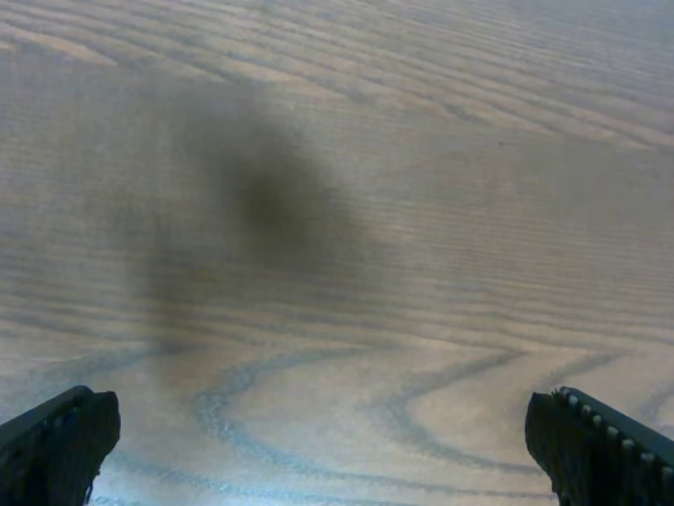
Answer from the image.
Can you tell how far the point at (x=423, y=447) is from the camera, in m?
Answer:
0.279 m from the camera.
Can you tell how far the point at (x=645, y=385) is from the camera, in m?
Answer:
0.335 m from the camera.
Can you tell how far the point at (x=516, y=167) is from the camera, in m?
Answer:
0.363 m from the camera.
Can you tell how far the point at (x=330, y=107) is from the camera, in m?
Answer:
0.334 m from the camera.
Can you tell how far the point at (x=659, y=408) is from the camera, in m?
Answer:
0.332 m from the camera.
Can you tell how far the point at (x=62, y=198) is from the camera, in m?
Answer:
0.266 m from the camera.
